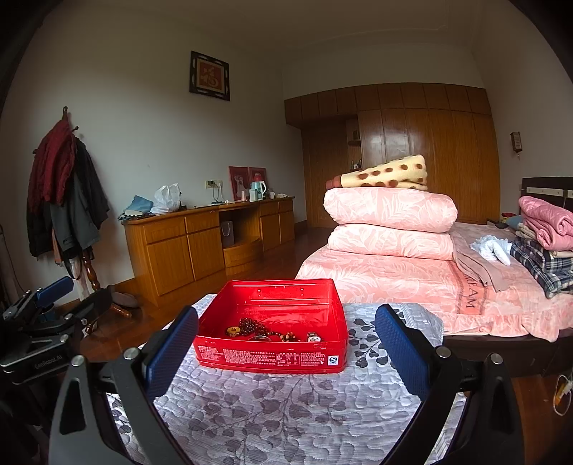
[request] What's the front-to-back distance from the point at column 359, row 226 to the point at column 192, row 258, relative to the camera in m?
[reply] approximately 0.742 m
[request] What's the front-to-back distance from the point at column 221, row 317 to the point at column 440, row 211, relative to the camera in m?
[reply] approximately 0.349 m
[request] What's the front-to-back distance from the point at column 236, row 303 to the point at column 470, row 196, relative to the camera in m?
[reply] approximately 1.885 m
